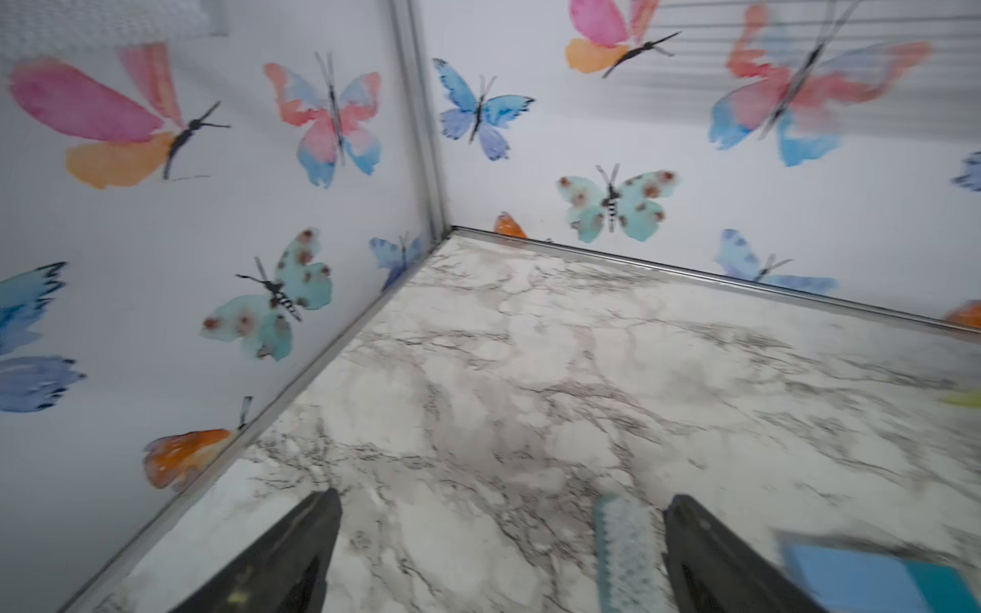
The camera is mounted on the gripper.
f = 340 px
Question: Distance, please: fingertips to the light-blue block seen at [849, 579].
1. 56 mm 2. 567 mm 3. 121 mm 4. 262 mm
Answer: 4

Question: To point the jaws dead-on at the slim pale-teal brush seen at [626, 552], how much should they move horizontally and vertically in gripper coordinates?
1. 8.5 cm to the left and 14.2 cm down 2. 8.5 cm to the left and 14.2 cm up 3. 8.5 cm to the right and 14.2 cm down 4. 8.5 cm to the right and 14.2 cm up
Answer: 3

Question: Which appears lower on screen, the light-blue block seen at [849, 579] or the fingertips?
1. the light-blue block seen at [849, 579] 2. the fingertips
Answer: 1

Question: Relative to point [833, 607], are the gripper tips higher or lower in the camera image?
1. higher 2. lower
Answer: 1

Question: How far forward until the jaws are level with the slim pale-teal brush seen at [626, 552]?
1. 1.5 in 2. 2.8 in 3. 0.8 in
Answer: 2

